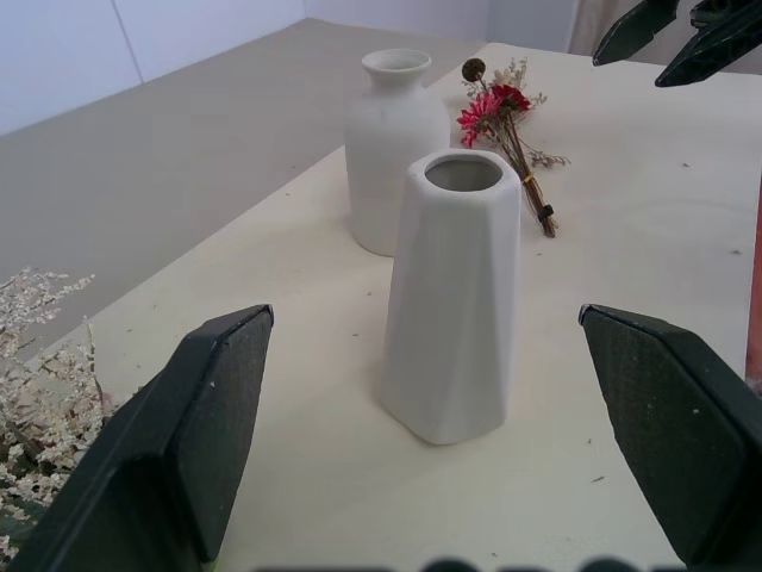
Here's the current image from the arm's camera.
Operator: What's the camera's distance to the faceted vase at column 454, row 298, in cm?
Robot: 19.1 cm from the camera.
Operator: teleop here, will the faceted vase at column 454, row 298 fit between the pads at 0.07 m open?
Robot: Yes
